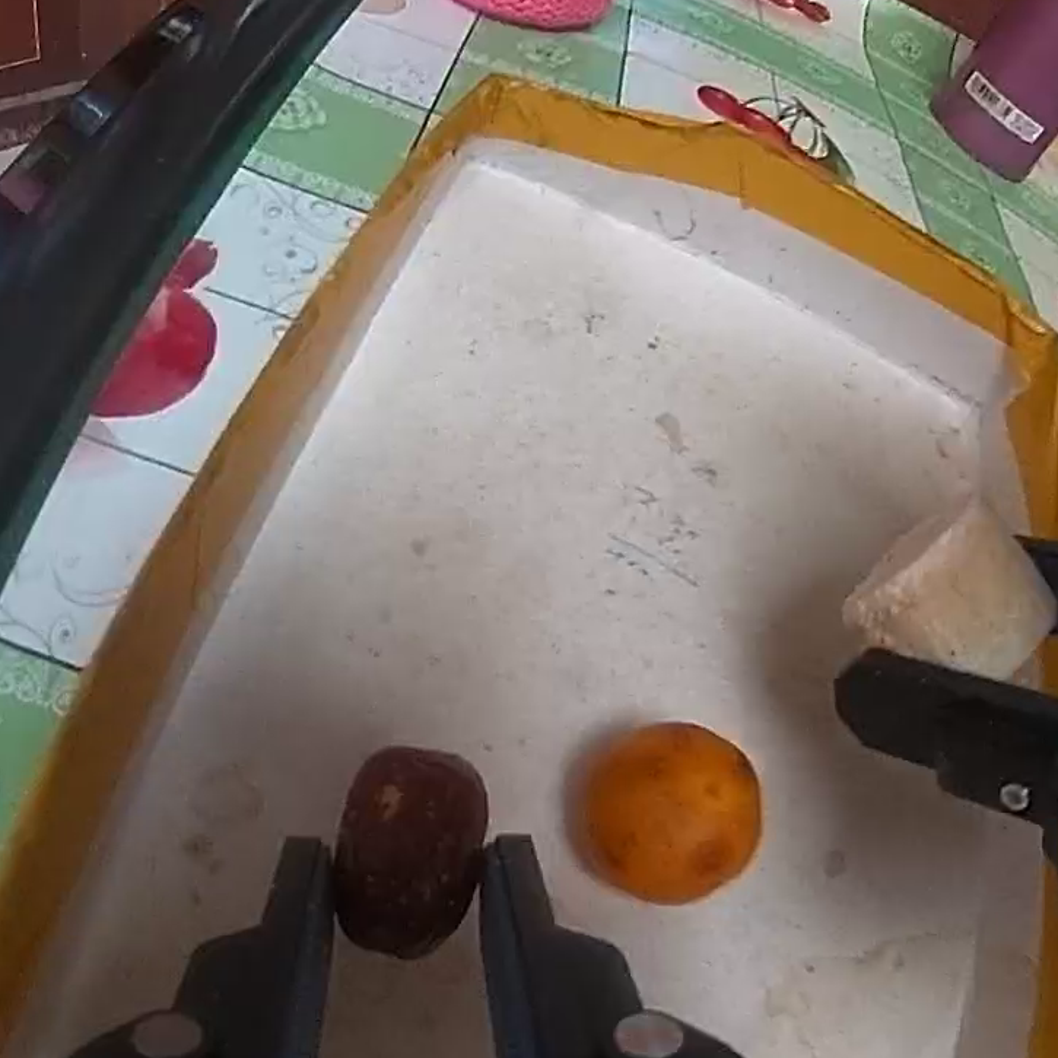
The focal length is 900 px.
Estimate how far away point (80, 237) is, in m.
0.185
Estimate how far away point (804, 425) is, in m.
0.214
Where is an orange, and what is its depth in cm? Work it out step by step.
Location: (669, 815)
Edge pixels: (663, 721), (663, 905)
Span in pixels = 905 − 721 = 184 px
Physical span ≈ 3.1 cm
Depth = focal length × physical span / span in pixels = 900 × 3.1 / 184 = 15.2 cm
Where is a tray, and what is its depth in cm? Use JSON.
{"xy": [707, 139], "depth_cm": 20.1}
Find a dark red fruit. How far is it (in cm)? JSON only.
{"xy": [412, 851], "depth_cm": 11.4}
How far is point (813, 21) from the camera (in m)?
0.361
